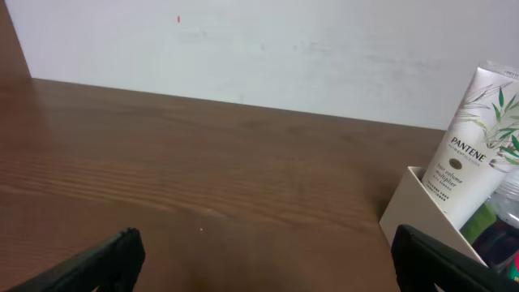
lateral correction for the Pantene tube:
right
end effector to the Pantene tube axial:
124 mm
